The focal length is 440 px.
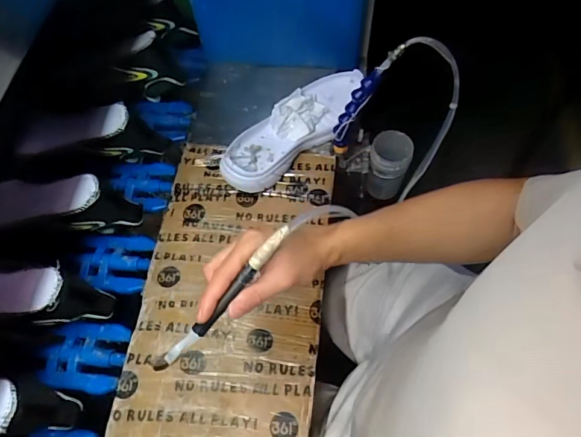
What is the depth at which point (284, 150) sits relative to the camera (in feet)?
2.24

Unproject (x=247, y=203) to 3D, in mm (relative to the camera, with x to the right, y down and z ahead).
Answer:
(-66, -24, 671)

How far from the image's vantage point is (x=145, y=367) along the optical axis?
21.99 inches

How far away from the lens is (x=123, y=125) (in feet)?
2.20

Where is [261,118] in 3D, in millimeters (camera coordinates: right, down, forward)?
(-51, -179, 778)

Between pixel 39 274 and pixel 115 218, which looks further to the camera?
pixel 115 218

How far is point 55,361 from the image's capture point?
609mm

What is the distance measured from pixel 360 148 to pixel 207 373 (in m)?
0.46

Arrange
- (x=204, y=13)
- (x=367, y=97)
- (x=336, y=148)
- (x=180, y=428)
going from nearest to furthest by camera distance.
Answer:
1. (x=180, y=428)
2. (x=367, y=97)
3. (x=336, y=148)
4. (x=204, y=13)

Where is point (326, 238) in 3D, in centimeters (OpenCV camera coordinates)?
(3.7, 2.0, 44.7)

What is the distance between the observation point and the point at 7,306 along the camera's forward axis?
1.820 feet

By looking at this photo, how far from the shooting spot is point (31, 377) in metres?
0.60

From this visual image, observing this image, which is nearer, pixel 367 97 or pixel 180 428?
pixel 180 428

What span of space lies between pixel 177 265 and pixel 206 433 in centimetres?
22.5

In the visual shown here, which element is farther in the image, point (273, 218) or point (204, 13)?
point (204, 13)

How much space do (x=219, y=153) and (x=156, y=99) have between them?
219 millimetres

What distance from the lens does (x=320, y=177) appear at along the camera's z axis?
0.69m

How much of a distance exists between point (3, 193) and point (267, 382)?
0.49 metres

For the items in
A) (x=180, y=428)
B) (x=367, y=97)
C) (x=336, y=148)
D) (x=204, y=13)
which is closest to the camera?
(x=180, y=428)

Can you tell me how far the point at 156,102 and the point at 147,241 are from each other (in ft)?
0.98

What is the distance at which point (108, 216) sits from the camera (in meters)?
0.62

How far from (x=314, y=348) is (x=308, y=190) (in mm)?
237

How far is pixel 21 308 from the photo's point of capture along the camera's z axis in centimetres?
54.7
